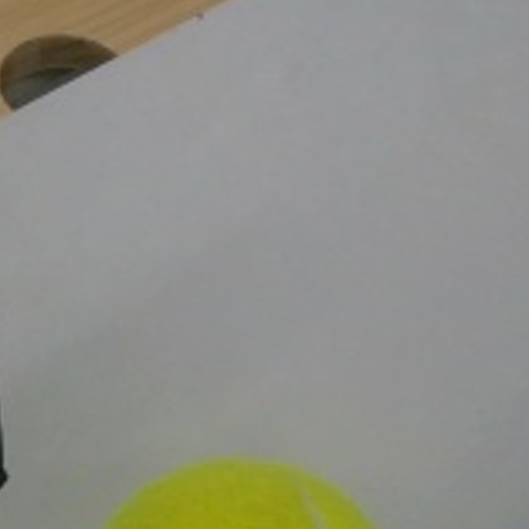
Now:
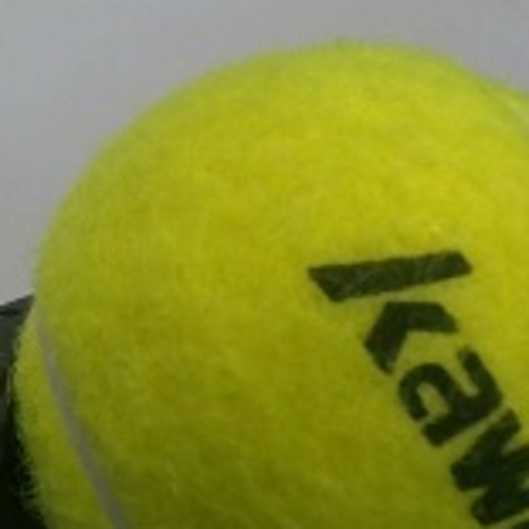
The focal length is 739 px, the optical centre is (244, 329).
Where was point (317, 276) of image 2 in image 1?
moved
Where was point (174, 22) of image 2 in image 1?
[326, 296]
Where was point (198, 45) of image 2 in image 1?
[357, 331]
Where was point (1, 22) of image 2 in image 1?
[105, 307]
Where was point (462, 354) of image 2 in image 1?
moved
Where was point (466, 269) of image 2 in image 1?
moved
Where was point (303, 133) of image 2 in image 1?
moved
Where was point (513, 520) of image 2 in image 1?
on the gripper
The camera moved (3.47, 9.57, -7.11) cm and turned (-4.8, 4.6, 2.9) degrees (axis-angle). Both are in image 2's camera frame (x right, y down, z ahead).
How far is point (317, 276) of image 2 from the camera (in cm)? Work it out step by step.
Same point in image 1: it moved, so can't triangulate
Depth by eye ≈ 4.2 cm
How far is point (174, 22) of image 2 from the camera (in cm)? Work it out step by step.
Same point in image 1: (326, 296)
Lens distortion: small
With the camera's turn undone = (326, 296) rotated by (4.8, -4.6, -2.9) degrees = (263, 231)
Parallax in y = 231 - 22 = 209 px
Pixels from centre = 231 - 329 = -98 px
Depth = (focal length × move down - pixels from centre × move ahead) / parallax = (739 × 9.57 - (-98) × (-7.11)) / 209 = (7072.23 - 696.78) / 209 = 6375.45 / 209 = 30.5 cm
